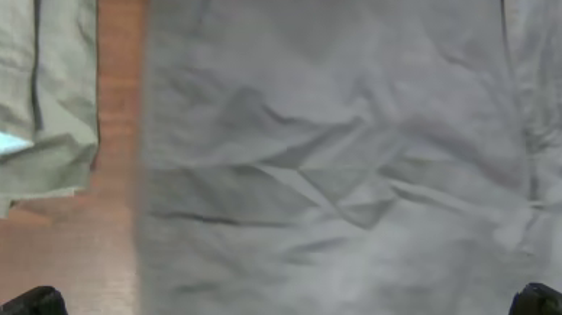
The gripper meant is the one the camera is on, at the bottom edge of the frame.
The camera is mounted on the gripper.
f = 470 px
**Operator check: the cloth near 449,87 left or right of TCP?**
right

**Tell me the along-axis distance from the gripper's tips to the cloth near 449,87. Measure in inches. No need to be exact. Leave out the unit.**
10

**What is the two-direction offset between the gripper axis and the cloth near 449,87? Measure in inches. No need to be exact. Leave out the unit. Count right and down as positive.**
5, 2

